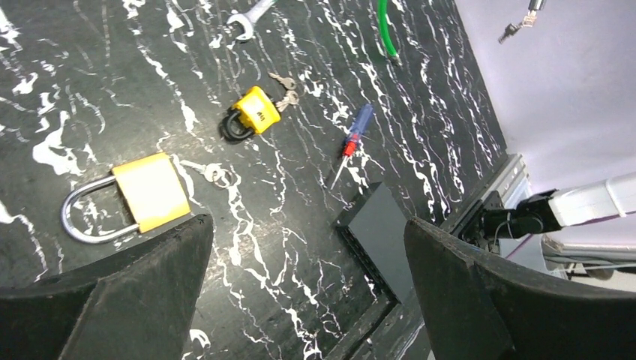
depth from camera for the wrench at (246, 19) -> 40.6 cm from the camera.
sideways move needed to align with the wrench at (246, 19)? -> My estimate is 8.1 cm to the left.
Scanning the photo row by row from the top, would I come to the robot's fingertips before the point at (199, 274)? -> Yes.
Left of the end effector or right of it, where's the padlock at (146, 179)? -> The answer is left.
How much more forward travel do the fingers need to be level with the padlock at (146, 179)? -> Approximately 11.5 cm.
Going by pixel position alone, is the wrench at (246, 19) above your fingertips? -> Yes.
